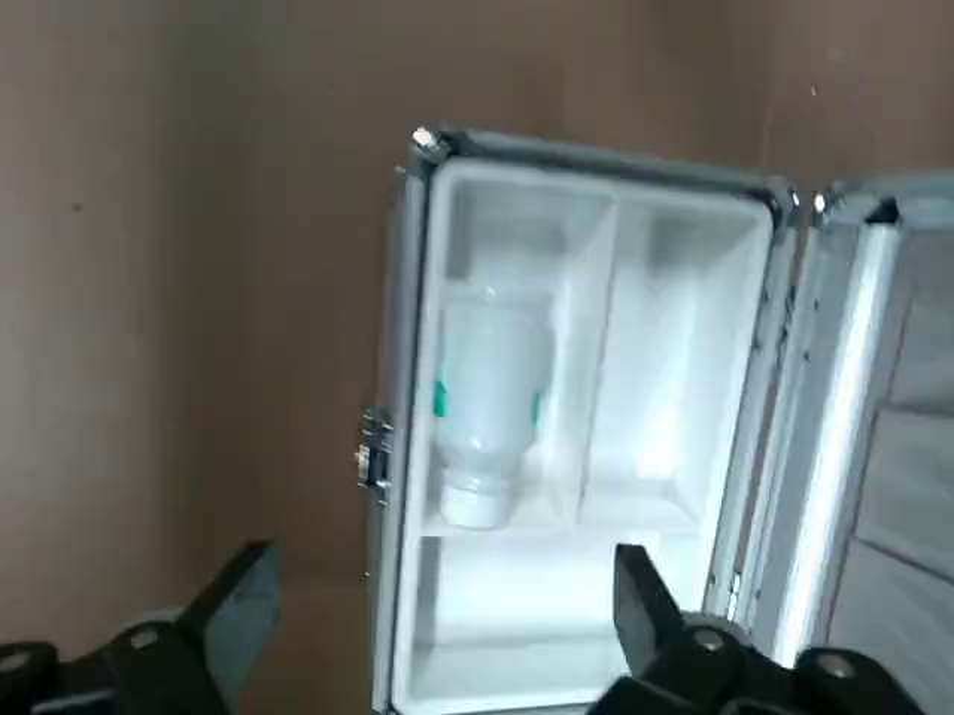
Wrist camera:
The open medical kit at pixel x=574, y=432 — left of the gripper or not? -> no
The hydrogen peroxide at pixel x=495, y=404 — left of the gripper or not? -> no
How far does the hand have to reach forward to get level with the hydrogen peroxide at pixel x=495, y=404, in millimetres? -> approx. 69 millimetres
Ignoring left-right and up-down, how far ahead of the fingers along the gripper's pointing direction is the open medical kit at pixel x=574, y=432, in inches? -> approx. 4.1 inches
